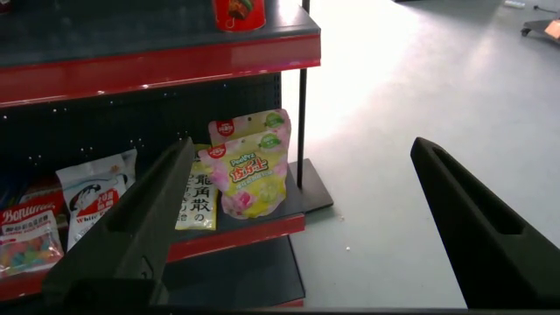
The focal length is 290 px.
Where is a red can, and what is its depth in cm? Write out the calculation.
Location: (240, 13)
Endpoints: (215, 15), (264, 15)
Size in the image = 264 − 215 = 49 px
True size ≈ 6.0 cm
Depth = focal length × true size ÷ size in the image = 290 × 6.0 ÷ 49 = 35.5 cm
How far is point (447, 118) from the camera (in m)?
1.707
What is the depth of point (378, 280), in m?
1.074
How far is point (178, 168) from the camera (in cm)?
11.0
